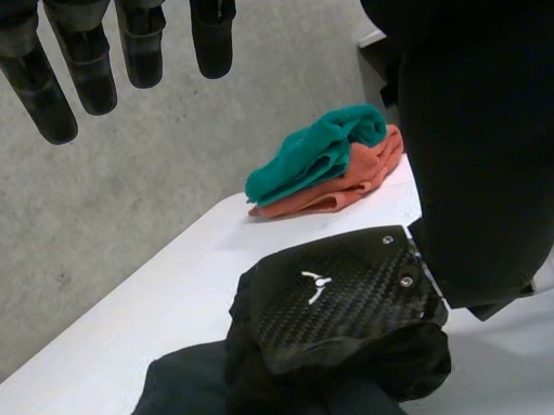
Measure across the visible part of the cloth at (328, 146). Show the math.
Actual size ≈ 23.4 cm
Endpoints: (247, 194), (381, 116)
Size in the image = √((381 − 247)² + (194 − 116)²) = 155 px
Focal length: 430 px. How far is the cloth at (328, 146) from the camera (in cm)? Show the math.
Depth = focal length × actual size ÷ size in the image = 430 × 23.4 ÷ 155 = 64.9 cm
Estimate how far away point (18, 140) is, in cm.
69.5
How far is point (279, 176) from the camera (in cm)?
64.6
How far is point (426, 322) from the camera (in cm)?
19.8
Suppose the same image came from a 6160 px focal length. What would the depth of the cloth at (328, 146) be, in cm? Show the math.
Depth = focal length × actual size ÷ size in the image = 6160 × 23.4 ÷ 155 = 930.0 cm
